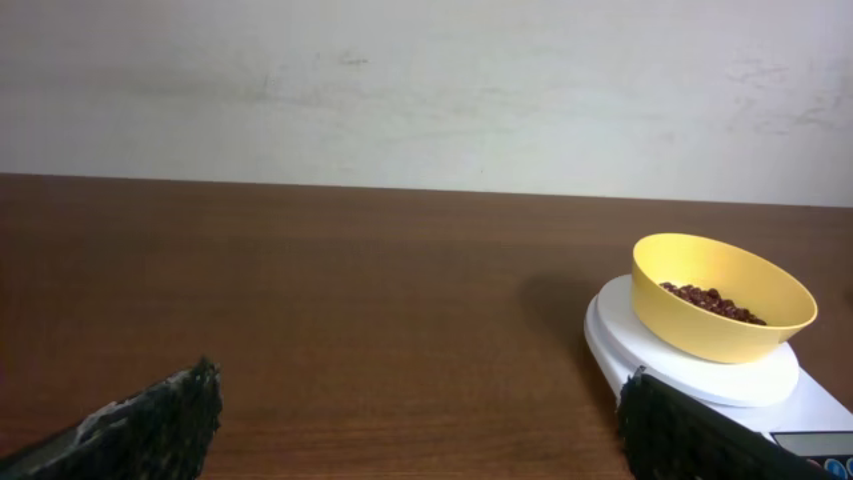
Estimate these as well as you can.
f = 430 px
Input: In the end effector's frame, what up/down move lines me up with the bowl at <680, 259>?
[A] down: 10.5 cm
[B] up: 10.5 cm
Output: [A]
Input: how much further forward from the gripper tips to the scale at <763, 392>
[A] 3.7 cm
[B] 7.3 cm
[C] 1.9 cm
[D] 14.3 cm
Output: [D]
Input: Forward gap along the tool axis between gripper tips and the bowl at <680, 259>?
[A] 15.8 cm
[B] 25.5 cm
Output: [B]
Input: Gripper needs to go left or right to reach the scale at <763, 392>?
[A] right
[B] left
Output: [A]
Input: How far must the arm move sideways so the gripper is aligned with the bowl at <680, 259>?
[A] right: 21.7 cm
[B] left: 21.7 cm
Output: [A]
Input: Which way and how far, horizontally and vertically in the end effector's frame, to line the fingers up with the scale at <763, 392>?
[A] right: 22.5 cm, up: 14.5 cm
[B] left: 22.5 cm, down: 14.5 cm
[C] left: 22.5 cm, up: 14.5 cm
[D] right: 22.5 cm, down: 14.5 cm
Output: [D]
